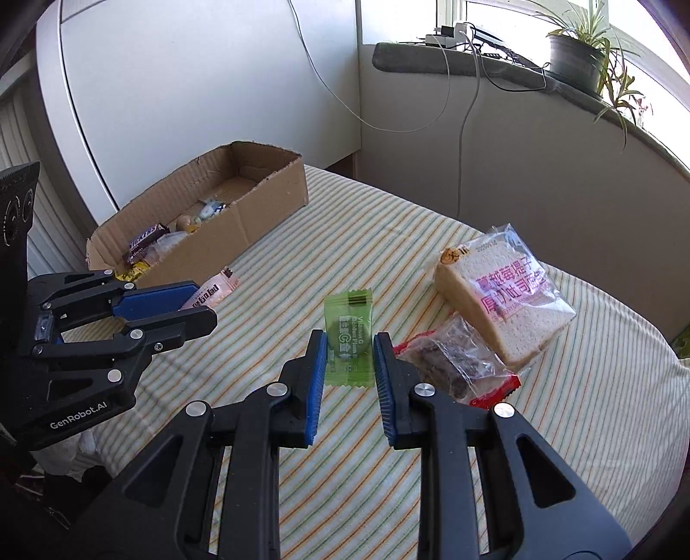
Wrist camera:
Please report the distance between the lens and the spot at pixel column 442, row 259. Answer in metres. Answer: About 0.204 m.
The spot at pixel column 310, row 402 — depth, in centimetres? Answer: About 7.6 cm.
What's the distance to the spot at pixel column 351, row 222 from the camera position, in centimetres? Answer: About 28.9 cm.
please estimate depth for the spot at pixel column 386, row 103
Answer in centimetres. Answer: About 56.6 cm.
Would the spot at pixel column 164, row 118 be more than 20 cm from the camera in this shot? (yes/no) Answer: Yes.
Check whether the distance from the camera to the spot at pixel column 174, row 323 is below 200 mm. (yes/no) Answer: Yes.
